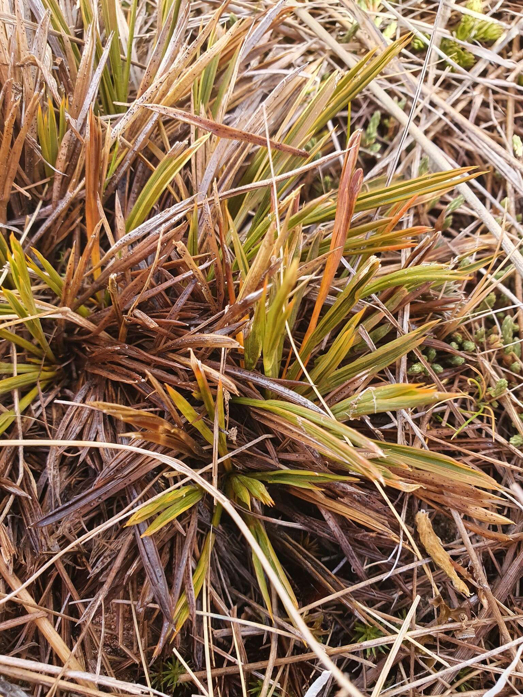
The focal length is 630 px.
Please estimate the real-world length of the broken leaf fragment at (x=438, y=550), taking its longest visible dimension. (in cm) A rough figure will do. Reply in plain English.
Based on the photo, the length of the broken leaf fragment at (x=438, y=550) is estimated at 3 centimetres.
